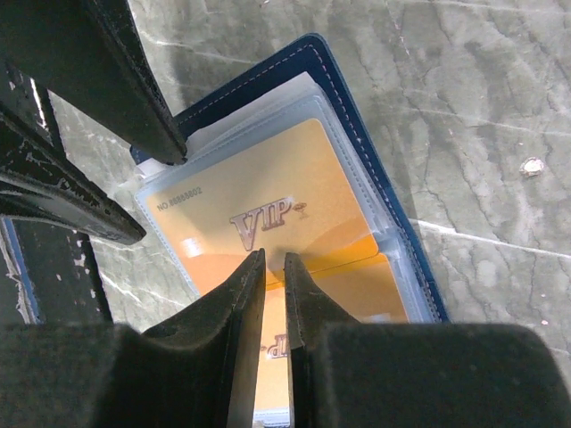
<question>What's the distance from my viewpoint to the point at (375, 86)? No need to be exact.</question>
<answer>6 in</answer>
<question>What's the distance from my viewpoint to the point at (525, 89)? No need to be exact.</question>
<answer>5 in</answer>
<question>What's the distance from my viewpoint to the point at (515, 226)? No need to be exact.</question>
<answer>5 in</answer>
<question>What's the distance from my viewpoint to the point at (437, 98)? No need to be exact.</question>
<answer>5 in</answer>
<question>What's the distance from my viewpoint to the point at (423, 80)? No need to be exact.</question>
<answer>5 in</answer>
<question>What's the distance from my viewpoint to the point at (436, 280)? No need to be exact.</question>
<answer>6 in</answer>
